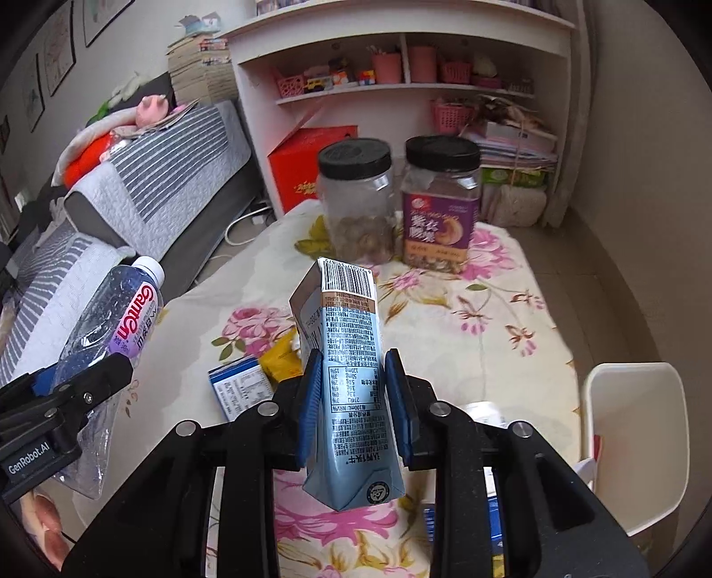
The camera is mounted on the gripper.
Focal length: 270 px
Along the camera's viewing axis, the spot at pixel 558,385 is 0.228 metres out.
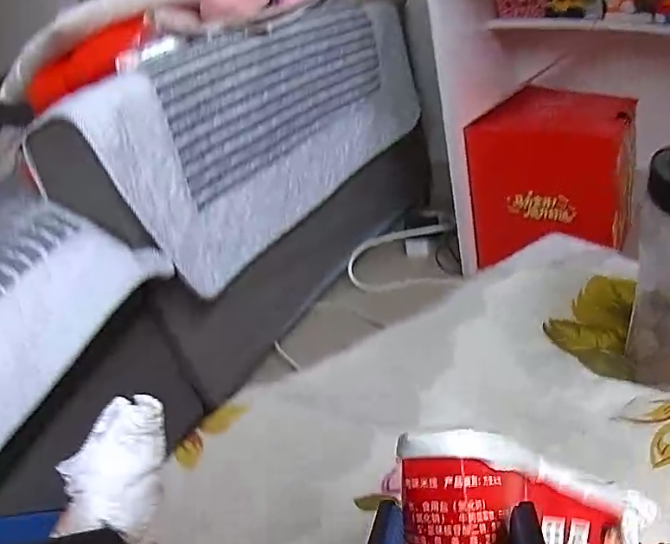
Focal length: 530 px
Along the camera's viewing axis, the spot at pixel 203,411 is 0.795 metres out.
